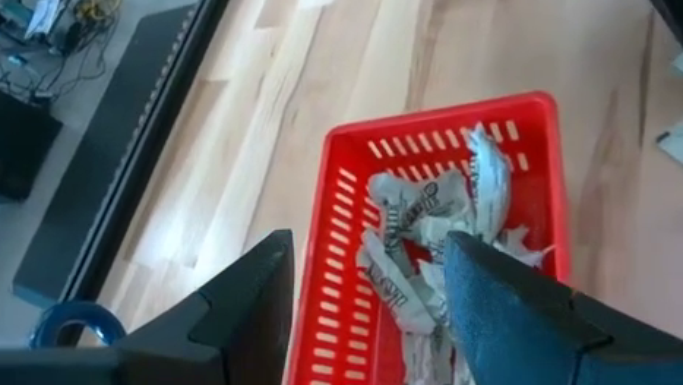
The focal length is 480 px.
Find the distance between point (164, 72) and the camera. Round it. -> 43 centimeters
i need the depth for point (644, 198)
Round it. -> 22 centimeters
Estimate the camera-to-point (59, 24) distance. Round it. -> 278 centimeters
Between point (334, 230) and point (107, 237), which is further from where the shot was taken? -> point (107, 237)
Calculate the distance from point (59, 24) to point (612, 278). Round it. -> 334 centimeters
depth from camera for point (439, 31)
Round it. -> 31 centimeters
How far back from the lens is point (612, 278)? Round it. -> 21 centimeters
